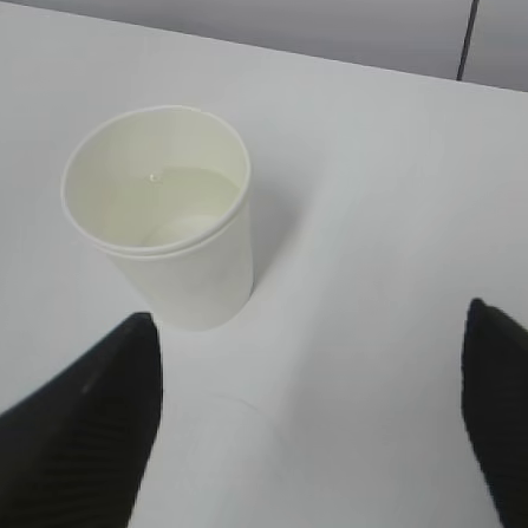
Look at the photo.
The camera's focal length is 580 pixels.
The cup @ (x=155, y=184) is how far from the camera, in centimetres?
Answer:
~28.2 cm
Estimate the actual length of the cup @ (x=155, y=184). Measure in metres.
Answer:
~0.099 m
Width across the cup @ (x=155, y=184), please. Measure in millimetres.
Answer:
~68 mm
